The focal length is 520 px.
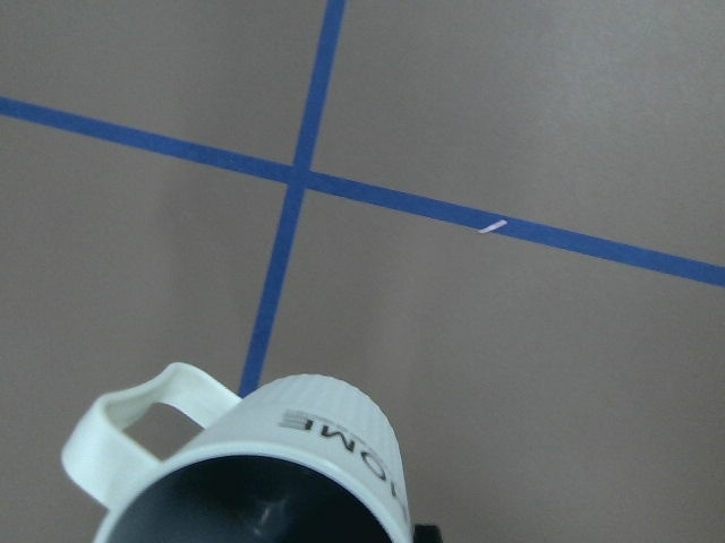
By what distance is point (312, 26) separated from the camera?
0.28 m

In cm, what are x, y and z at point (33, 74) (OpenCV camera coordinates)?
(-18.3, -10.9, 28.9)

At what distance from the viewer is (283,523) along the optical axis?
7.60 inches

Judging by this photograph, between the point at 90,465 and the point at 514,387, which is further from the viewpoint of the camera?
the point at 514,387

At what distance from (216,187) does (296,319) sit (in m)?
0.08

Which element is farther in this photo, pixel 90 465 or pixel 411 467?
pixel 411 467

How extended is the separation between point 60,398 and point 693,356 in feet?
1.10

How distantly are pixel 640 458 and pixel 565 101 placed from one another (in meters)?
0.19

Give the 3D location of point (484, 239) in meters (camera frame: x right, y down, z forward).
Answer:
(0.063, -0.016, 0.272)

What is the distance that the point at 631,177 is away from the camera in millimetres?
267

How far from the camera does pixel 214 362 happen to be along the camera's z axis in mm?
282

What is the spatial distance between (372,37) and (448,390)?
190mm

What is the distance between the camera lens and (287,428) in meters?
0.12

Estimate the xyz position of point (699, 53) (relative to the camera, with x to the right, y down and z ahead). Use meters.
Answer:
(0.170, -0.110, 0.264)

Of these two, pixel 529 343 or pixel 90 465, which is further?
pixel 529 343

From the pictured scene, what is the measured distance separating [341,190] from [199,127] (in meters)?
0.08

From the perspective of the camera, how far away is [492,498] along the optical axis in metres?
0.27

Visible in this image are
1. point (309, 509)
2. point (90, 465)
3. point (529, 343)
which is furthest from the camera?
point (529, 343)

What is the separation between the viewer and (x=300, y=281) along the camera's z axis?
279mm

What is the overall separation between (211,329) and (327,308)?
0.06 meters

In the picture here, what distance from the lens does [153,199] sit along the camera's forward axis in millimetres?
284

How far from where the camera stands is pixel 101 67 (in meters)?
0.29

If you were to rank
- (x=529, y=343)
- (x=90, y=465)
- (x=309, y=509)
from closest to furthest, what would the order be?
(x=90, y=465), (x=309, y=509), (x=529, y=343)
